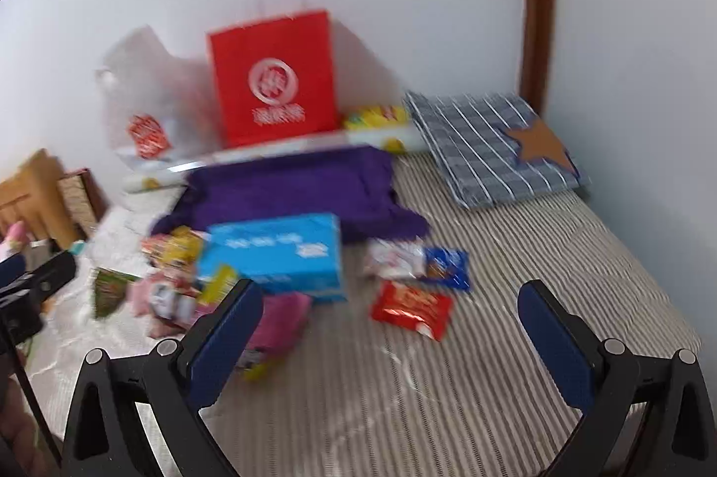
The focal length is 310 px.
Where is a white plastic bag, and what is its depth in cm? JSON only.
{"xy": [161, 106], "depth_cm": 42.3}
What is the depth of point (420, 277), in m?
0.313
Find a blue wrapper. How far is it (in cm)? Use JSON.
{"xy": [447, 265], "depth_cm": 32.2}
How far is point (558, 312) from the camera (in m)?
0.080
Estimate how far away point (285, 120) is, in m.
0.535
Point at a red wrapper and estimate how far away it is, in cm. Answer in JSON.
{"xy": [409, 308], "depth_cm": 26.5}
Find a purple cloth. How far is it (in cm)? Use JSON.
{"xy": [348, 182], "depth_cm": 47.3}
